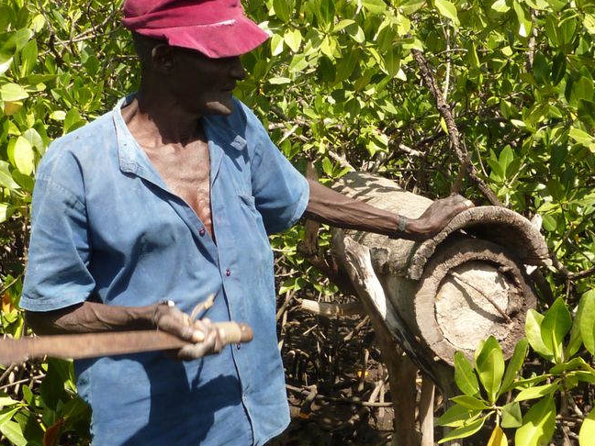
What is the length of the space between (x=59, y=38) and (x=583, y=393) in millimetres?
2815

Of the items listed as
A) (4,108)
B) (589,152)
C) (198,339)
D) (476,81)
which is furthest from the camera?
(476,81)

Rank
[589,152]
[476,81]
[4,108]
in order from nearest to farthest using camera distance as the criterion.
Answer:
[4,108], [589,152], [476,81]

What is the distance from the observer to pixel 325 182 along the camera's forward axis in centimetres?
348

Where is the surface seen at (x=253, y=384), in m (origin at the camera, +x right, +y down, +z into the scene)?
(-0.10, 0.38, 2.11)

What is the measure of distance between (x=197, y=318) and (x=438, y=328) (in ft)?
2.40

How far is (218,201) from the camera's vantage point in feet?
6.78

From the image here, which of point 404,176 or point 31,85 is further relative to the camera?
point 404,176

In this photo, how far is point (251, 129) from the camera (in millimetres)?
2252

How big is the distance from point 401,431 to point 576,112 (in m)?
1.54

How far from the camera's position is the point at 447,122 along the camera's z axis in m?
3.23

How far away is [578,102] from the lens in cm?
274

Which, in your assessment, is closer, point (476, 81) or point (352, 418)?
point (476, 81)

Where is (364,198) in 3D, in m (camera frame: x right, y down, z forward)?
(0.23, -0.09, 3.13)

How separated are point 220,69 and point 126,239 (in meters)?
0.43

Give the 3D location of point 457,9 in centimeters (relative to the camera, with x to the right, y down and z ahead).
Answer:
(52, -69, 288)

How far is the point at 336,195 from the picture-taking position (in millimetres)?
2448

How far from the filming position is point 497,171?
119 inches

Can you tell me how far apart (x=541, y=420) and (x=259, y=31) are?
3.44 feet

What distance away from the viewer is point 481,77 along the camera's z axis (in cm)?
361

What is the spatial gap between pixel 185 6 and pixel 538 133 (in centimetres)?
156

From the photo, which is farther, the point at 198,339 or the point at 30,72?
the point at 30,72

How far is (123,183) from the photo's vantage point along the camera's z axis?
76.5 inches
